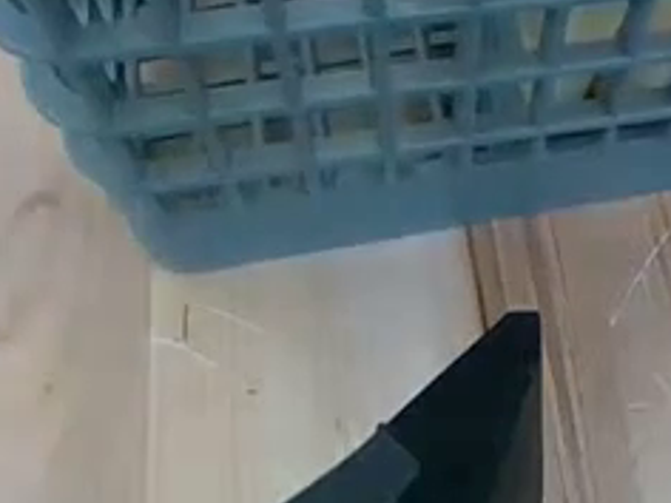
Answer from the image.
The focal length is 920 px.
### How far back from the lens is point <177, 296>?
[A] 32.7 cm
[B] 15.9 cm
[B]

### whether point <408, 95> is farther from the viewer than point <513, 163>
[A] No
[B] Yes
[A]

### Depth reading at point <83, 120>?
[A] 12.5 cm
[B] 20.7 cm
[A]

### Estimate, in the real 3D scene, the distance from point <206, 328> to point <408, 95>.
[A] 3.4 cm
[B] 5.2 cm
[B]

